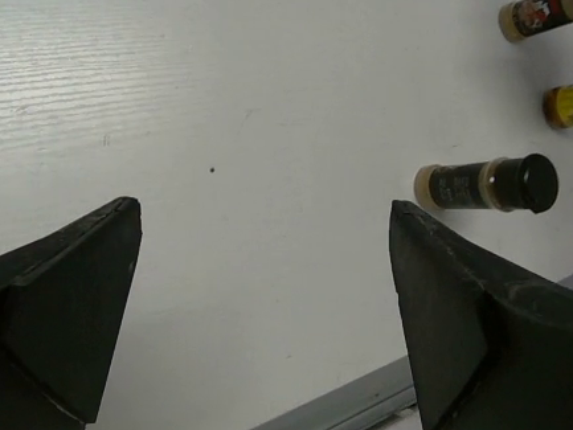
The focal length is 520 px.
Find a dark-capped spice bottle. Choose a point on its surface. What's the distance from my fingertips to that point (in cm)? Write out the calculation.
Where the fingertips would meet: pixel (262, 209), depth ≈ 14.9 cm
Dark-capped spice bottle: pixel (500, 184), depth ≈ 36.1 cm
Ahead = object depth - fingertip depth = 36.1 - 14.9 = 21.2 cm
Right of the fingertips ≈ 15.8 cm
Down from the fingertips ≈ 0.7 cm
Distance = √(ahead² + right² + down²) = √(21.2² + 15.8² + 0.7²) = 26.4 cm
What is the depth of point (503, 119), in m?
0.501
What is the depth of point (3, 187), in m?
0.281
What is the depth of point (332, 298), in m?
0.381
